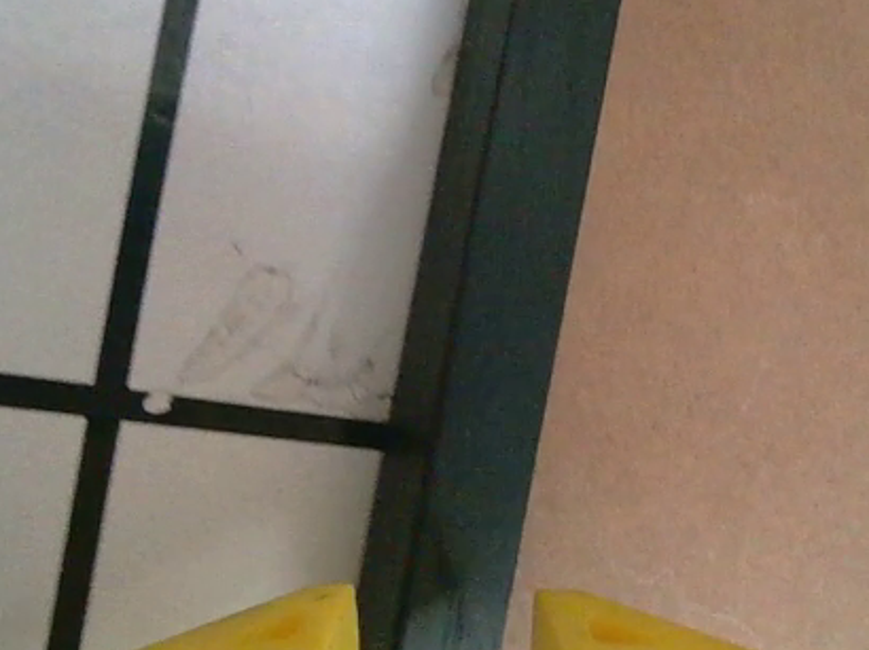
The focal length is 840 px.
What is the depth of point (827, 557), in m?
0.14
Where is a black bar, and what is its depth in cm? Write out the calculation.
Position in the image: (444, 540)
Opposite edges: (416, 299), (558, 326)
Size in pixels = sqrt((558 - 416)**2 + (326 - 299)**2) = 145 px
Real size ~ 1.8 cm
Depth = focal length * real size / size in pixels = 840 * 1.8 / 145 = 10.4 cm
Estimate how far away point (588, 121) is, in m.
0.11
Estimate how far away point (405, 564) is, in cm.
10.1
